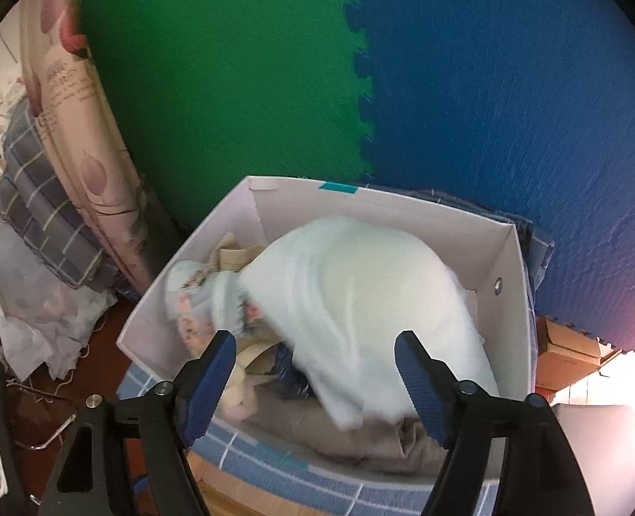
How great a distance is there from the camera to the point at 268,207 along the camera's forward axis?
0.303 meters

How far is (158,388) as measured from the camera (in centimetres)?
6.3

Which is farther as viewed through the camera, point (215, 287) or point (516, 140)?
point (516, 140)

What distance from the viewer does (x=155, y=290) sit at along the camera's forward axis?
185mm

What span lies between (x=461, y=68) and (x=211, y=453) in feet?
1.630

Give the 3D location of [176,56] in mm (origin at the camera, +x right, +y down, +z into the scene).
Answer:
(-269, -387, 342)

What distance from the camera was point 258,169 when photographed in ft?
1.668

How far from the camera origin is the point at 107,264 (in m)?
0.661

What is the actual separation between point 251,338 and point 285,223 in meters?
0.165

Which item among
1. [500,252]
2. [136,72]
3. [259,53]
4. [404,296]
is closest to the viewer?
[404,296]

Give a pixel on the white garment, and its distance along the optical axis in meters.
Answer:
(372, 308), 0.148 meters

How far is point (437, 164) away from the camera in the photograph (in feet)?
1.150

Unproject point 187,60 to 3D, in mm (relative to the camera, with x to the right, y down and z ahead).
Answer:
(-241, -370, 345)

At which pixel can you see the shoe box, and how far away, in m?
(505, 274), 0.203 m

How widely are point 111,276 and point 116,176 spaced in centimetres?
52.3

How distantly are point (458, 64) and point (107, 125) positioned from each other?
55.5 cm

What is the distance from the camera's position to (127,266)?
0.468 meters

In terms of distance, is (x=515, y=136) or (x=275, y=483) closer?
(x=275, y=483)

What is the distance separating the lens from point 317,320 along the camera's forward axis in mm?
151
